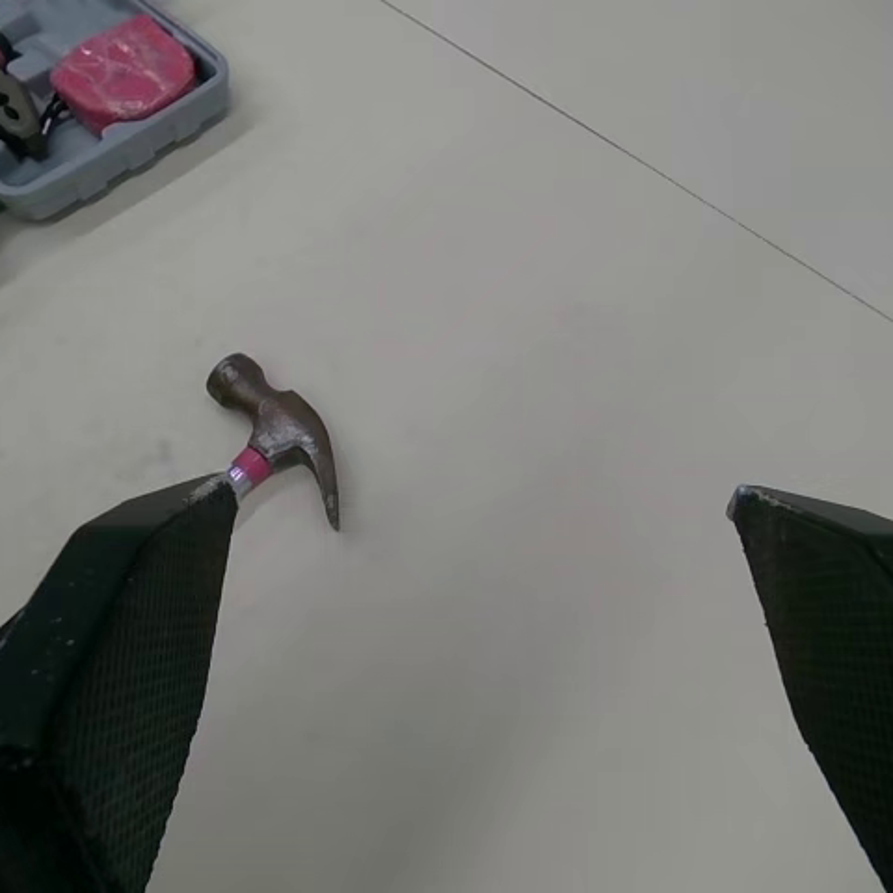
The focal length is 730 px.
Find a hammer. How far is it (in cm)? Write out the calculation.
Location: (291, 436)
Edges: (241, 452), (326, 432)
Size in the image = √((326 − 241)² + (452 − 432)²) = 87 px
Physical size ≈ 3.1 cm
Distance from the camera = focal length × physical size ÷ size in the image = 730 × 3.1 ÷ 87 = 26.0 cm
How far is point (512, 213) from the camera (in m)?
0.324
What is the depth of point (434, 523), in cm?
25.6
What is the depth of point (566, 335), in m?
0.296
